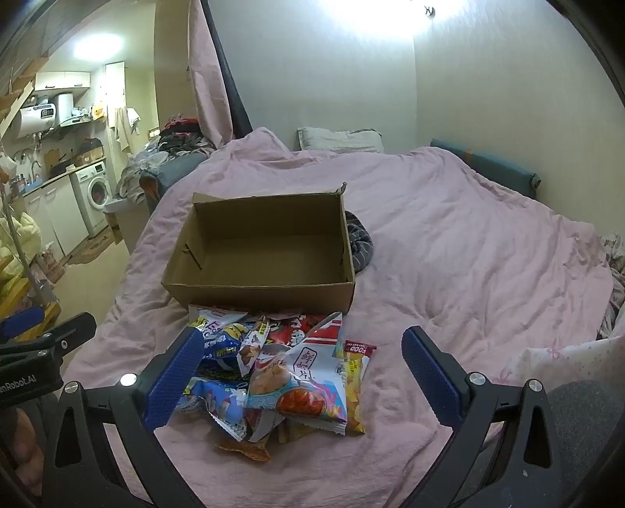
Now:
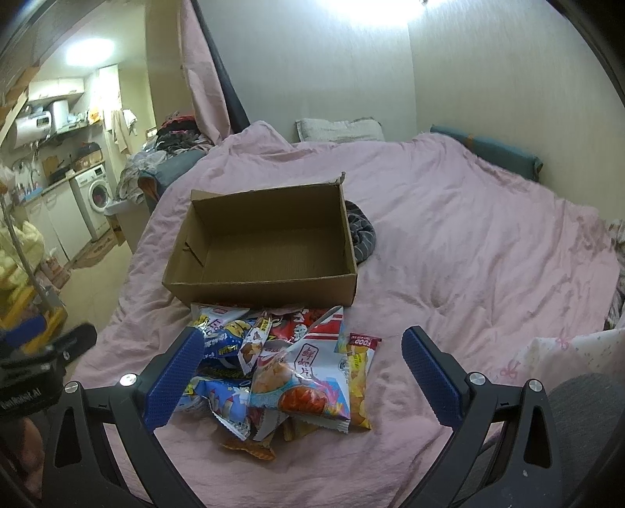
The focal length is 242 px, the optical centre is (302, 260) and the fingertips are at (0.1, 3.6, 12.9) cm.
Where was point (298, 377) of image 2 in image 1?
[297, 379]
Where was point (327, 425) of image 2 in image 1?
[324, 427]
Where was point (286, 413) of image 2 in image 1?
[283, 415]
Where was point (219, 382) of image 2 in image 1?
[216, 383]
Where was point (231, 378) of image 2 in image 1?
[227, 380]
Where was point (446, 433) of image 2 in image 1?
[440, 437]
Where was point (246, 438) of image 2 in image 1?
[242, 439]
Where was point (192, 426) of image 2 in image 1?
[188, 427]
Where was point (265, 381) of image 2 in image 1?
[264, 383]
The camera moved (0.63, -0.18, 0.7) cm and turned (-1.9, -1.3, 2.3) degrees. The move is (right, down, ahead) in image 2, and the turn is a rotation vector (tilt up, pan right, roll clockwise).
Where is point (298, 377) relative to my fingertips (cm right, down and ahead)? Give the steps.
Same point in image 1: (297, 379)
Lens distortion: small
Corrected for the turn = (297, 379) rotated by (1.9, 1.3, -2.3) degrees = (307, 369)
Disparity in x = 307 - 298 = 9 px, too small to triangulate
Depth by eye: about 16.4 cm
Right of the camera: about -0.3 cm
Down from the camera: about 8.7 cm
From the fingertips = (right, down, depth) - fingertips = (-0.3, 8.7, 16.4) - (0.1, 3.6, 12.9) = (-0.4, 5.1, 3.5) cm
Between the fingers? no
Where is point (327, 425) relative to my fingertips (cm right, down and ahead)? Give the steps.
Same point in image 1: (324, 427)
Lens distortion: noticeable, but triangulation still works here
Corrected for the turn = (324, 427) rotated by (1.9, 1.3, -2.3) degrees = (335, 415)
Disparity in y = 415 - 425 = -10 px
Pixels from centre = 415 - 260 = 155 px
Depth = (focal length * move down - pixels from centre * move ahead) / disparity = (242 * (-0.18) - 155 * 0.7) / (-10) = (-43.56 - 108.5) / (-10) = -152.06 / (-10) = 15.2 cm
Right of the camera: about 1.9 cm
Down from the camera: about 12.6 cm
From the fingertips = (right, down, depth) - fingertips = (1.9, 12.6, 15.2) - (0.1, 3.6, 12.9) = (1.8, 9.0, 2.3) cm
Between the fingers? no
